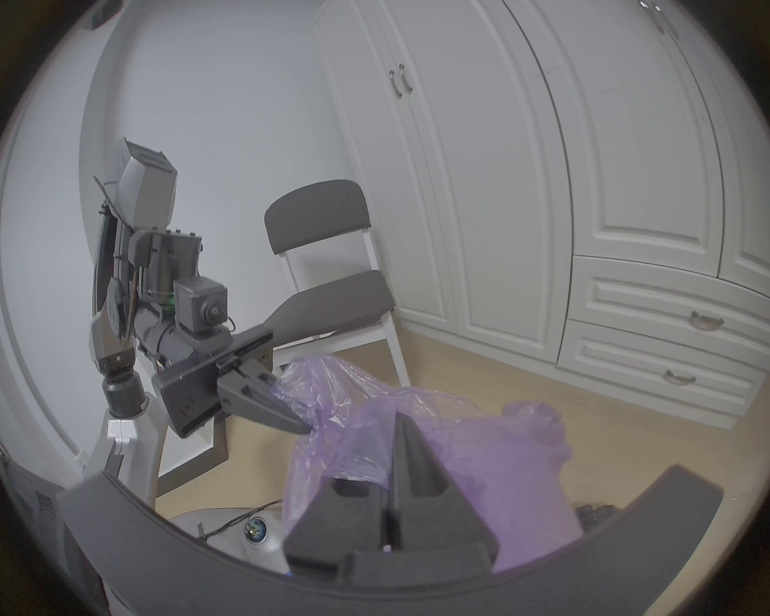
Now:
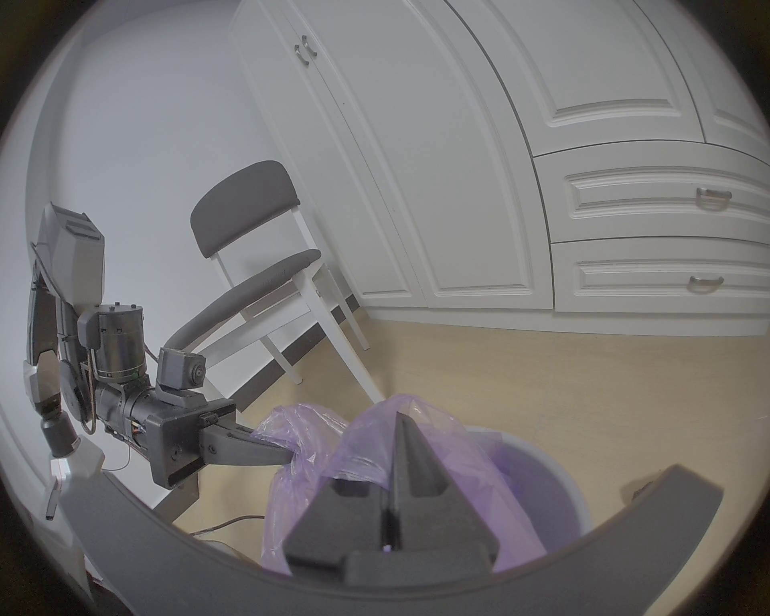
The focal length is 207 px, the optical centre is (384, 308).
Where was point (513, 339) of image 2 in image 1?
[520, 377]
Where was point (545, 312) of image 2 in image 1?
[549, 363]
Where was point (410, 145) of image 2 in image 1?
[480, 210]
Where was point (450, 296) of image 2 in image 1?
[478, 331]
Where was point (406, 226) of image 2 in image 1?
[458, 270]
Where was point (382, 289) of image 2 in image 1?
[421, 309]
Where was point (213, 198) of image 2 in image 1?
[290, 202]
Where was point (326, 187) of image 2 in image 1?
[393, 212]
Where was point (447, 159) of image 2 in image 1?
[507, 232]
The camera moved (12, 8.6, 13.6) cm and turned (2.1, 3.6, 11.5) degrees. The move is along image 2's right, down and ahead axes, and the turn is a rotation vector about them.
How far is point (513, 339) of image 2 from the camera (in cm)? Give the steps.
Match in image 1: (520, 377)
Lens distortion: too large to triangulate
Depth: about 53.8 cm
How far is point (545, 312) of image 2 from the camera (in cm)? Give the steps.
Match in image 1: (549, 363)
Lens distortion: too large to triangulate
Depth: about 46.3 cm
